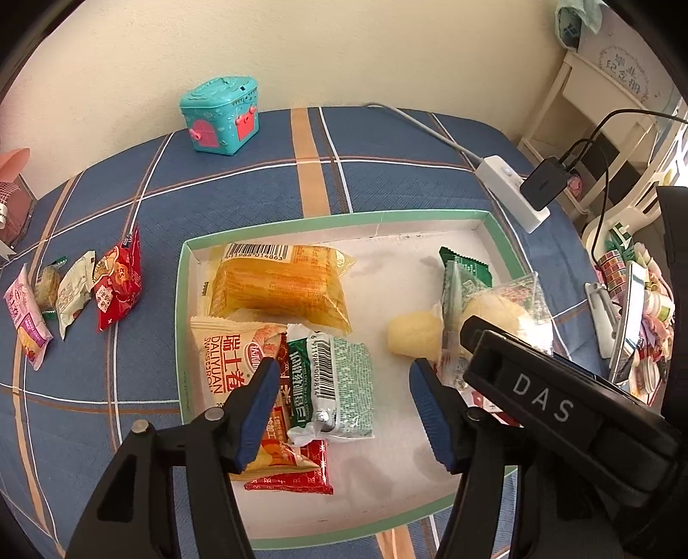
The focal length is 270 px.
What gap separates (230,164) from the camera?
257 mm

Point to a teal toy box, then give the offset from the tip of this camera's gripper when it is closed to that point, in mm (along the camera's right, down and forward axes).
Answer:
[219,114], offset (-130, -228, 80)

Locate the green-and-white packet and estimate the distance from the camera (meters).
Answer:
(333, 387), 0.140 meters

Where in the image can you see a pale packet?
(73, 288)

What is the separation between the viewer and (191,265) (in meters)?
0.187

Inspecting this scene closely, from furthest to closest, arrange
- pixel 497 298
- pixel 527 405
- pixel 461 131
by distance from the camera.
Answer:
pixel 461 131, pixel 497 298, pixel 527 405

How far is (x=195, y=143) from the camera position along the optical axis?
0.837 feet

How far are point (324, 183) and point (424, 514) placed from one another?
29.6 centimetres

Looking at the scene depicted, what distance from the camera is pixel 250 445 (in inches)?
2.80

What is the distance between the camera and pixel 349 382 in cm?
14.8

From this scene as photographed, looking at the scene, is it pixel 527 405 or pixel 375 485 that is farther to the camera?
pixel 375 485

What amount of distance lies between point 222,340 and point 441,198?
25.8cm

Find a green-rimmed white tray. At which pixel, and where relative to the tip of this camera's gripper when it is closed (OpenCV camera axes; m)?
[275,226], offset (-0.052, -0.089, 0.065)

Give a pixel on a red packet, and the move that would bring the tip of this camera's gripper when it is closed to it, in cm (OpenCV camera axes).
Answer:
(118, 284), offset (-17.1, -4.4, 1.8)

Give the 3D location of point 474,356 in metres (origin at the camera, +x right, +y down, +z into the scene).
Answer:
(0.044, 0.020, 0.079)

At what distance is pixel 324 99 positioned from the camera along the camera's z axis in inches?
12.74

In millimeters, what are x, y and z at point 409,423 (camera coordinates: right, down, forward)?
(49, 93, 172)

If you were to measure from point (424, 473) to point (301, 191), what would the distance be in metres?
0.270

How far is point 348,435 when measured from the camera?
0.139 m

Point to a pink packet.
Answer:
[24, 318]

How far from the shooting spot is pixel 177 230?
0.700ft

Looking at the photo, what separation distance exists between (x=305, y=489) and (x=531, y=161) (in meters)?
0.646

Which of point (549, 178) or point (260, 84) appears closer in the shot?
point (549, 178)
